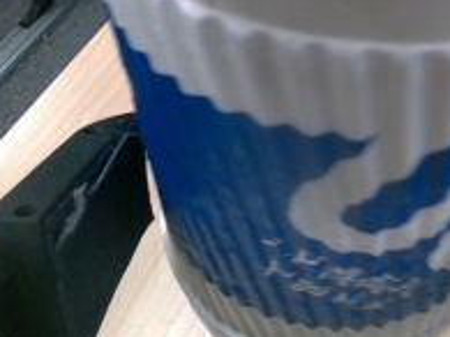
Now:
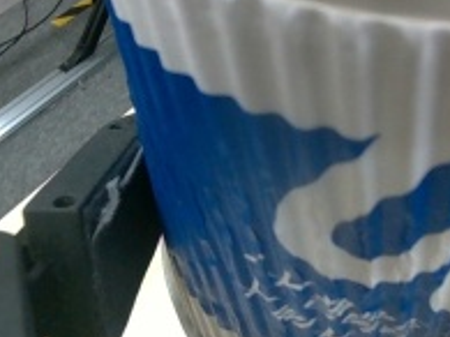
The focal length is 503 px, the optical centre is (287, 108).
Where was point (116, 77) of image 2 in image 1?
[82, 25]
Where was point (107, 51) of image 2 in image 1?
[68, 0]
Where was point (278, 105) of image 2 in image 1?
moved
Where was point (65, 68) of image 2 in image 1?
[26, 23]
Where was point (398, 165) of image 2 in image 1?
moved
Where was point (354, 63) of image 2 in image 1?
moved
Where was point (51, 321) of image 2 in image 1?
on the gripper
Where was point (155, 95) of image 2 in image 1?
on the gripper
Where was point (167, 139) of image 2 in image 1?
on the gripper
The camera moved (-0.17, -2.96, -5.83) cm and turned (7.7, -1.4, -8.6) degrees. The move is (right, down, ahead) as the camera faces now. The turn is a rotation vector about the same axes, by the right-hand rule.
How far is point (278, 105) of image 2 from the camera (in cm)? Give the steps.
Match in image 1: it moved, so can't triangulate
Estimated depth ≈ 4.8 cm
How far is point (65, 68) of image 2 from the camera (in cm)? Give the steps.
Match in image 1: (26, 23)
Lens distortion: small
Corrected for the turn = (26, 23) rotated by (-7.7, 1.4, 8.6) degrees = (56, 56)
Disparity in y = 56 − 68 = -12 px
Pixels from centre = 56 − 108 = -52 px
Depth = (focal length × move down − pixels from centre × move ahead) ÷ disparity = (503 × (-2.96) − (-52) × (-5.83)) ÷ (-12) = (-1488.88 − 303.16) ÷ (-12) = -1792.04 ÷ (-12) = 149.3 cm
